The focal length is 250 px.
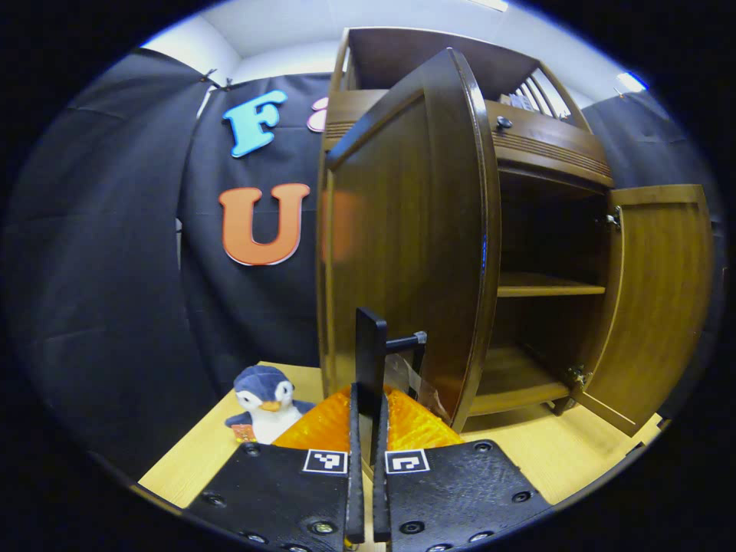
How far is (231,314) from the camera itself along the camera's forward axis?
74.5cm

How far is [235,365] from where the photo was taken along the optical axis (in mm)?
780

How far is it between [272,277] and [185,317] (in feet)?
1.208

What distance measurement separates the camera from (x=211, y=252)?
0.706 metres

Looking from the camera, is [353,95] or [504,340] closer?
[353,95]

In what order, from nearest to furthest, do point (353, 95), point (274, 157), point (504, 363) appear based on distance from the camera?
point (353, 95), point (504, 363), point (274, 157)

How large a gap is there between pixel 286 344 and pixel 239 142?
0.838 m

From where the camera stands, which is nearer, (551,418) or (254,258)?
(551,418)

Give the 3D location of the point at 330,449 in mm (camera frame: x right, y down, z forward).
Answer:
(-15, 75, 71)

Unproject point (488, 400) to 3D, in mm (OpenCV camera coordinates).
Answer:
(258, 302, 415)

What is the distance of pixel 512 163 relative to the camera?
29.2 cm

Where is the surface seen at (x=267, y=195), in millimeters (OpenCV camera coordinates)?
(-323, -295, 708)

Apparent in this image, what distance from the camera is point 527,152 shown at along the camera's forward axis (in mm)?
282

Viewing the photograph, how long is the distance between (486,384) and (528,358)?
0.203 metres

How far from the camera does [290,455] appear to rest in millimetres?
60

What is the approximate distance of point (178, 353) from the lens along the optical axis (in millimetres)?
608

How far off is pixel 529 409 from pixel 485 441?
600 millimetres

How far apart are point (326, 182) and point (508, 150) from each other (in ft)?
0.935

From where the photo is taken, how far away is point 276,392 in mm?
333

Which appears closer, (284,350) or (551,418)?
(551,418)

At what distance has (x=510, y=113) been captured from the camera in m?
0.275

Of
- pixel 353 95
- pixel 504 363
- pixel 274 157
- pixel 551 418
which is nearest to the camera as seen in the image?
pixel 353 95

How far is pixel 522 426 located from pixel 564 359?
20.3 cm
